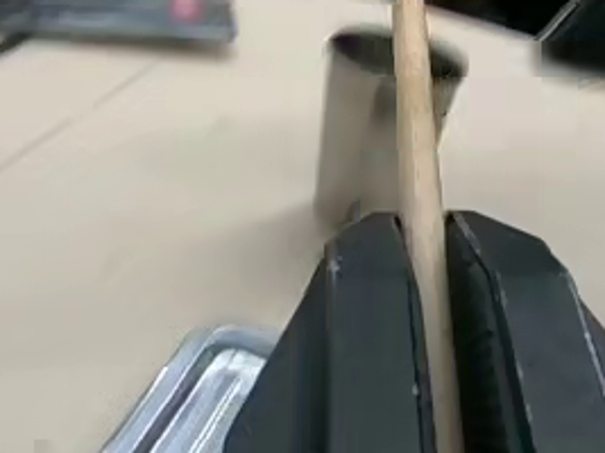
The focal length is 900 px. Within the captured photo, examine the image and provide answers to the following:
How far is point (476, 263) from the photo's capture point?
0.262 ft

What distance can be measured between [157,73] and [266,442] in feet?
1.609

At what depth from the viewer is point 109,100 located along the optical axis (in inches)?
19.55

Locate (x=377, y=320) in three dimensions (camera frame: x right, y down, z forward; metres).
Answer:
(0.006, 0.007, 0.072)

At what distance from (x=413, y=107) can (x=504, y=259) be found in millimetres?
38

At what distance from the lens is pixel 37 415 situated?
0.961ft

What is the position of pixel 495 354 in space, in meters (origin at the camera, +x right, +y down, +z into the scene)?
(0.015, 0.010, 0.069)

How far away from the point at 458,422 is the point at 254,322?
0.274m

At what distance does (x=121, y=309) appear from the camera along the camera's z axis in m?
0.346

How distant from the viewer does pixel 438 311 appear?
0.083m

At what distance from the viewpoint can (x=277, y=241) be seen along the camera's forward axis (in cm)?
40.1

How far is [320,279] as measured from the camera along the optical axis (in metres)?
0.080

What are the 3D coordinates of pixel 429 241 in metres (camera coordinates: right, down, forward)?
(0.013, 0.001, 0.091)

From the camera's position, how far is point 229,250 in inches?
15.38

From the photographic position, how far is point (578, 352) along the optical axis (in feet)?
0.226
